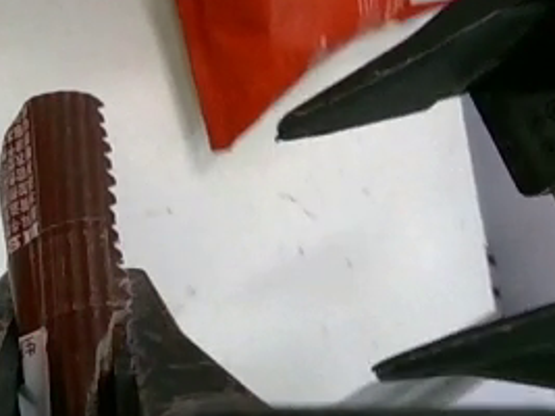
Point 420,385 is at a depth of 649 mm.
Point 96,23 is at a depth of 424 mm.
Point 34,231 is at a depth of 115 mm.
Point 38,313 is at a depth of 111 mm.
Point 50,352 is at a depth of 109 mm.
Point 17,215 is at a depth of 118 mm.
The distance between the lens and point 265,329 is 513 mm.
